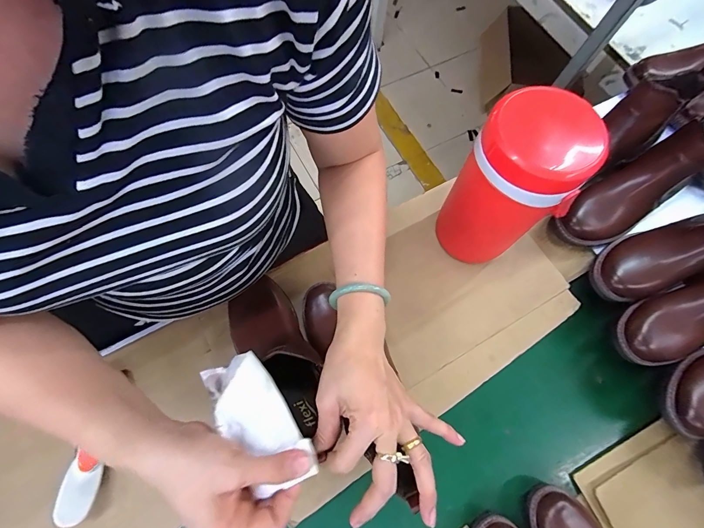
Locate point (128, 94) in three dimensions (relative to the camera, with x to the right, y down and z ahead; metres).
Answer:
(-0.111, -0.084, 0.168)

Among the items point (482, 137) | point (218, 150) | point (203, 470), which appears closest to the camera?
point (218, 150)

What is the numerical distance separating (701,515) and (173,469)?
0.671m

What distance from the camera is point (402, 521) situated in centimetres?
47.4

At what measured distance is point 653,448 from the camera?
484 mm

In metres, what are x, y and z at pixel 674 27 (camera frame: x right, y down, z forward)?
(0.789, -0.579, 0.829)

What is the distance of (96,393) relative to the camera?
0.268m

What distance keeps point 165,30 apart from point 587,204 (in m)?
0.578

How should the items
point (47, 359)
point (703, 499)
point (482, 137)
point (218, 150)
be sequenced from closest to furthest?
point (218, 150) → point (47, 359) → point (482, 137) → point (703, 499)

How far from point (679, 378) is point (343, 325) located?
1.666 feet

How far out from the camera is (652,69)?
2.040ft

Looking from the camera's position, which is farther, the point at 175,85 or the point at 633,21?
the point at 633,21

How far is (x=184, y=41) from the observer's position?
0.162 metres

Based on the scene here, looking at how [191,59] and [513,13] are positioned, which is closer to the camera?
[191,59]

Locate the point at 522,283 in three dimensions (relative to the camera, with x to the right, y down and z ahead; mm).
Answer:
(267, 30, 531)

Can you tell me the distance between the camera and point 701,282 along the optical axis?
18.24 inches

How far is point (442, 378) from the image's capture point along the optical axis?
479mm

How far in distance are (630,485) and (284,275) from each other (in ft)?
1.884

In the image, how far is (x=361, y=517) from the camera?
0.268 m

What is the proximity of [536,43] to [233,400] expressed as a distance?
5.642 ft

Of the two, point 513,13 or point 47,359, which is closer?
point 47,359

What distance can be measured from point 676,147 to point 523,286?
271 millimetres

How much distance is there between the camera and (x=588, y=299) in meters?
0.549
